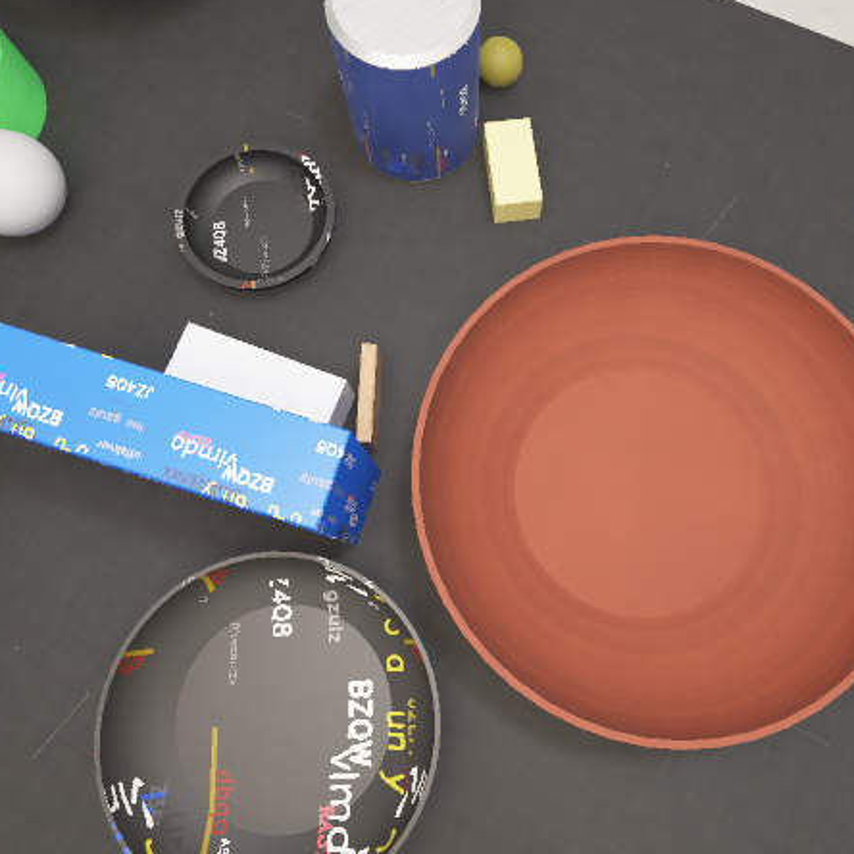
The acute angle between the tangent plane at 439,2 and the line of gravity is 90°.
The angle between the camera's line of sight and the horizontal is 78°.
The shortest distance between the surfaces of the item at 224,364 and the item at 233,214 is 3 cm.
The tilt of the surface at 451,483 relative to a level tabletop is 50°.
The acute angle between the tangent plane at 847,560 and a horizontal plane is 53°.
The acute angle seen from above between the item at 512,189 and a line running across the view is 84°.
